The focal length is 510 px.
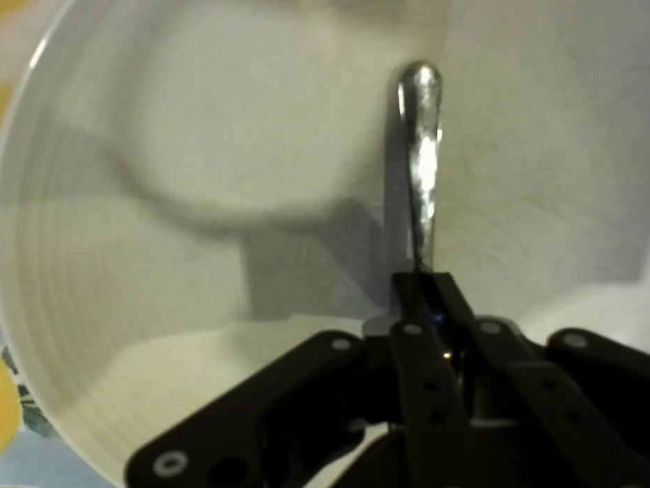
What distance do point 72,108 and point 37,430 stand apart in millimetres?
120

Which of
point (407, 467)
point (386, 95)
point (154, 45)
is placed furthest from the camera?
point (386, 95)

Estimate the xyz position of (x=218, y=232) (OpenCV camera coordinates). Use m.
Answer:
(-0.031, -0.003, 0.152)

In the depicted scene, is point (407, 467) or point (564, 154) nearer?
point (407, 467)

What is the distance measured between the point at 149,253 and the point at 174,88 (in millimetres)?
47

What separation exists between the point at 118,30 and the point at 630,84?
0.137 metres

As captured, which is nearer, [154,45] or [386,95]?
[154,45]

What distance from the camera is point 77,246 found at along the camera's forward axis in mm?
134

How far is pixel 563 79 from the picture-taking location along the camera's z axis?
148mm

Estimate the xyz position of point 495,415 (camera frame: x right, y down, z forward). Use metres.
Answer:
(0.036, 0.036, 0.107)

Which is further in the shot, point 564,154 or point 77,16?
point 564,154

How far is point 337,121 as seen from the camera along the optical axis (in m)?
0.144

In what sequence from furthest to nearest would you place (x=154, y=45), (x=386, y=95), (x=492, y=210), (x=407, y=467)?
(x=492, y=210), (x=386, y=95), (x=154, y=45), (x=407, y=467)

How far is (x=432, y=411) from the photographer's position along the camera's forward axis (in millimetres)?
90

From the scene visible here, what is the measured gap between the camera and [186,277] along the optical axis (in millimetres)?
155

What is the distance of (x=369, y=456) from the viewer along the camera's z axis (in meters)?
0.089

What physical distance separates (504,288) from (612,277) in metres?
0.038

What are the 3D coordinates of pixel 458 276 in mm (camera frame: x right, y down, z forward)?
(45, 11, 173)

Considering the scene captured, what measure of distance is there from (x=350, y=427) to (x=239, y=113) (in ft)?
0.279

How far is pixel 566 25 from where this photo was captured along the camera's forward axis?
0.139m

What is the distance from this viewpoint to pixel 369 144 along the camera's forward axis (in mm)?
149

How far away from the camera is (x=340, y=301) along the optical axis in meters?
0.170

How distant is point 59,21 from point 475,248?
13.4 centimetres
